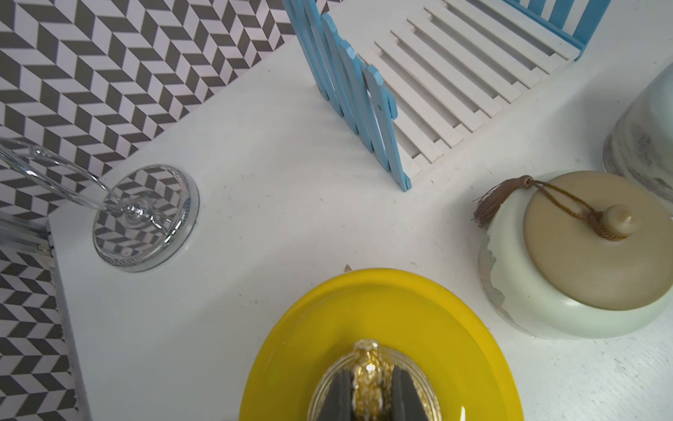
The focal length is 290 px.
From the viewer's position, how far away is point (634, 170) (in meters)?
0.254

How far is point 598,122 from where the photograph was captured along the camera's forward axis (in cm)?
32.1

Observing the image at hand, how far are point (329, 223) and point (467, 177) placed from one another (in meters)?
0.177

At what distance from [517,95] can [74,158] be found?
0.647 meters

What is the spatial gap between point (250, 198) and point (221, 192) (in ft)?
0.160

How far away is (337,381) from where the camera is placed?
0.078 m

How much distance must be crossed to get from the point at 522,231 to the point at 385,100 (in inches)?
5.73

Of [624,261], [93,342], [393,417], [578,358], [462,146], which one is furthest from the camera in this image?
[93,342]

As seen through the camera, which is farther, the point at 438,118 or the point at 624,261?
the point at 438,118

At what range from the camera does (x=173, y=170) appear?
42.8cm

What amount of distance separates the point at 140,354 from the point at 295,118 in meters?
0.352

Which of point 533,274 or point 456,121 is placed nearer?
point 533,274

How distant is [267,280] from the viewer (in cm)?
35.4

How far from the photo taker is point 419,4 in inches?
18.42

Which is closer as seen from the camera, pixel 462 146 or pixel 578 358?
pixel 578 358

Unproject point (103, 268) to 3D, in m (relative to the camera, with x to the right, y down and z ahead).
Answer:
(-0.328, 0.078, 0.428)

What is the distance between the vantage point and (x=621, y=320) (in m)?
0.180

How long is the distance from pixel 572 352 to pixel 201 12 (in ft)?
1.958

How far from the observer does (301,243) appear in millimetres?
360

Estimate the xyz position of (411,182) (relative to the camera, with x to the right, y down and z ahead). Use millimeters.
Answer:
(96, -32, 352)

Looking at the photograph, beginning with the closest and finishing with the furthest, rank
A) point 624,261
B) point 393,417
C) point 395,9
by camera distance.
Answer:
point 393,417 → point 624,261 → point 395,9

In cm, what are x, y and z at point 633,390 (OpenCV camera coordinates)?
(26.1, 14.8, 22.7)

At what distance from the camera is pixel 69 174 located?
0.487 m
